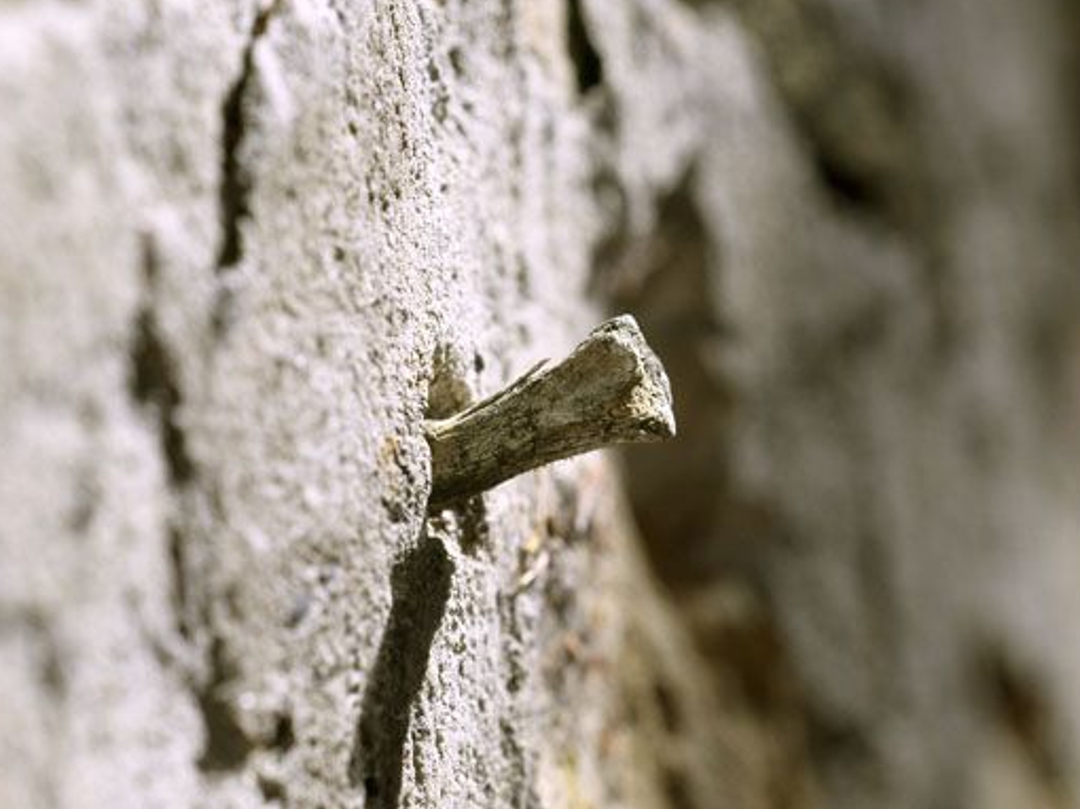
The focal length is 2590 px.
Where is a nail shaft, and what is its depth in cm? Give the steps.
Location: (555, 414)
Edge pixels: (435, 469), (661, 367)
Span in pixels = √((661 − 435)² + (469 − 367)²) = 248 px
Actual span ≈ 3.3 cm
Depth = focal length × actual span / span in pixels = 2590 × 3.3 / 248 = 34.5 cm
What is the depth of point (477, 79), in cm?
39.7
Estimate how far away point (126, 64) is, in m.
0.30
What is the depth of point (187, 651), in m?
0.31
